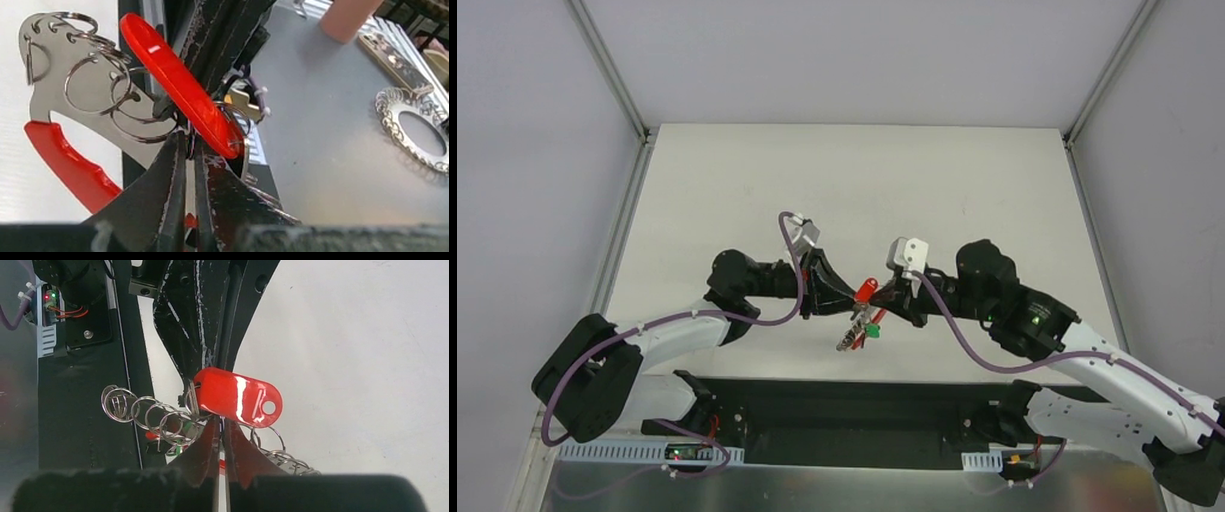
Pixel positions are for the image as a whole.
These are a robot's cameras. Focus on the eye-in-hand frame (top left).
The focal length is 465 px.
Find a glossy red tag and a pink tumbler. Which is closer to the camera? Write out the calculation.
Glossy red tag: pixel (182, 89), depth ~ 13.5 cm
Pink tumbler: pixel (357, 0), depth ~ 74.8 cm
Depths: 13.5 < 74.8
Answer: glossy red tag
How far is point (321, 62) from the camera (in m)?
0.720
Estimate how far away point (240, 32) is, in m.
0.145
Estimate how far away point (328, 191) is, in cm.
51.8
